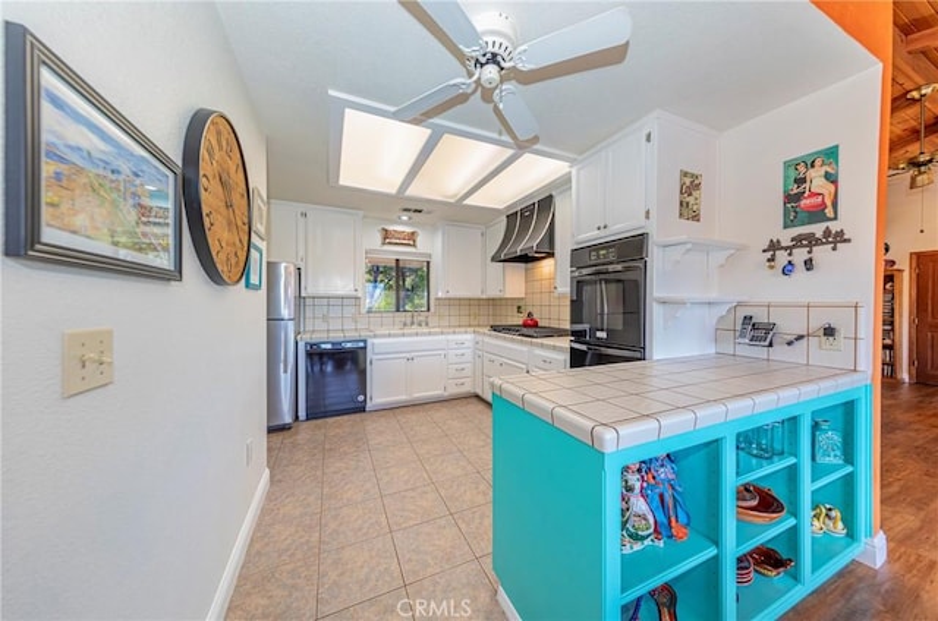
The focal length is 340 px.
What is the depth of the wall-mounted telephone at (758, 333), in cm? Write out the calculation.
Edges: (739, 328), (774, 335)
Physical span parallel to the image plane ≈ 20.4 cm
Span in the image = √((774 - 739)² + (335 - 328)²) = 36 px
Distance from the camera = focal length · physical span / span in the image = 340 · 20.4 / 36 = 192.7 cm
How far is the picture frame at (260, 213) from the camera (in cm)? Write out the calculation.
Edges: (258, 187), (260, 239)
Physical span parallel to the image plane ≈ 29.8 cm
Span in the image = √((260 - 258)² + (239 - 187)²) = 52 px
Distance from the camera = focal length · physical span / span in the image = 340 · 29.8 / 52 = 194.8 cm
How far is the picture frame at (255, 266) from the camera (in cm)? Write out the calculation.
Edges: (255, 242), (253, 290)
Physical span parallel to the image plane ≈ 27.3 cm
Span in the image = √((255 - 253)² + (290 - 242)²) = 48 px
Distance from the camera = focal length · physical span / span in the image = 340 · 27.3 / 48 = 193.4 cm
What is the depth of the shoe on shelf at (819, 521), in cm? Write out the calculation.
Edges: (818, 504), (818, 535)
Physical span parallel to the image plane ≈ 14.6 cm
Span in the image = 535 - 504 = 31 px
Distance from the camera = focal length · physical span / span in the image = 340 · 14.6 / 31 = 160.1 cm
